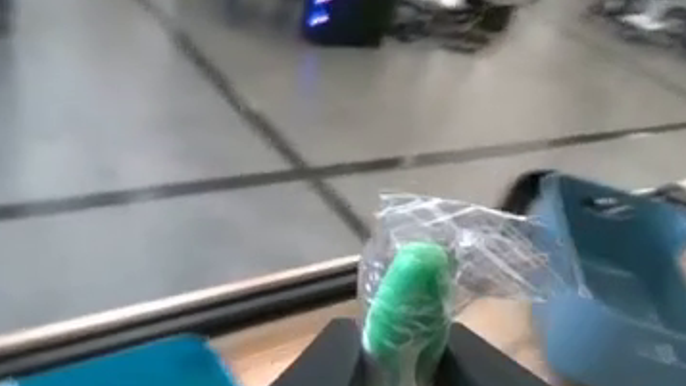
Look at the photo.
How far from the camera would you say the wrapped green toothbrush seen at column 398, row 352 is (m)? Return JSON. Answer: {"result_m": 0.09}
Check if point column 60, row 22 is closer to camera than point column 521, row 22. Return JSON. Answer: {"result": true}
From this vantage point, how far off is point column 638, row 146 (m)? Return JSON. Answer: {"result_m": 3.69}
Give me the range from the camera to point column 50, row 196. Give it in m. Return JSON. Answer: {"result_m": 1.91}
For this image, determine the depth of point column 402, row 62. Give it in m. Return JSON. Answer: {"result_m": 3.88}
Estimate how far from the lens point column 573, row 60 is. Give it in m. Return JSON. Answer: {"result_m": 4.91}
What's the as-the-crow-flies distance from point column 521, row 22 to the wrapped green toothbrush seen at column 398, row 352 (m)? Return JSON. Answer: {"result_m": 5.75}
Is the gap between the camera and point column 12, row 181 smaller than 4 meters? Return JSON. Answer: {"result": true}
